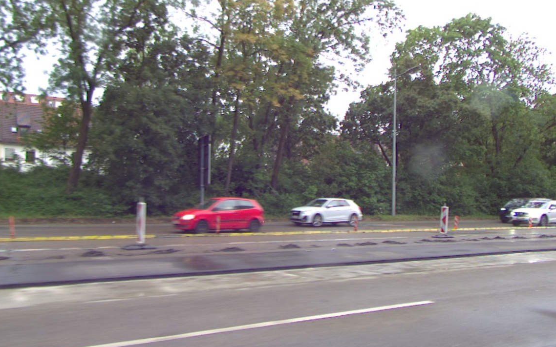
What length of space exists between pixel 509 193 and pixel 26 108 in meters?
55.5

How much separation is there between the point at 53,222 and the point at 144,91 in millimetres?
7016

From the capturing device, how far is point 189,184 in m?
29.7

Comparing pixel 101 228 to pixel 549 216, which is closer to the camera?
pixel 101 228

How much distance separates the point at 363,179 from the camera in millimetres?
33018

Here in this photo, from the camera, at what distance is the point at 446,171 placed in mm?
39591

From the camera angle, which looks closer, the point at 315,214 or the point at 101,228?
the point at 101,228

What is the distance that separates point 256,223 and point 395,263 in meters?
9.67

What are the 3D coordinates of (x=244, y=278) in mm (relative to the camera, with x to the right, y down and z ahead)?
(-611, 1839, 8627)

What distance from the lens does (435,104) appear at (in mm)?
34701

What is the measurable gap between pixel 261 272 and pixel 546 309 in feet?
15.9

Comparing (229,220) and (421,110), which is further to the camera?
(421,110)

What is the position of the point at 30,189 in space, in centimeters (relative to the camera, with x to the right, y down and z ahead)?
(-1215, 71, 2271)

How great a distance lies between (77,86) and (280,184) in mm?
14672

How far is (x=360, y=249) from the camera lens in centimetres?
1373

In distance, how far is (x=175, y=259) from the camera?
33.9 ft

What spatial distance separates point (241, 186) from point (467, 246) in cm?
1870

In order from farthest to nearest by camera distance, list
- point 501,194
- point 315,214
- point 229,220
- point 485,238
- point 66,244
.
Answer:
point 501,194 → point 315,214 → point 229,220 → point 485,238 → point 66,244

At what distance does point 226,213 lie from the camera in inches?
770

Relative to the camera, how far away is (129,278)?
27.6 ft

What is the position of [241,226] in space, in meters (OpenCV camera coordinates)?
(-1.66, 2.28, 21.42)

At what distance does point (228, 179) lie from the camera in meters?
28.9

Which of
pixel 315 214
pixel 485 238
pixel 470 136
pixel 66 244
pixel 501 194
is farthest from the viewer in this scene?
pixel 470 136
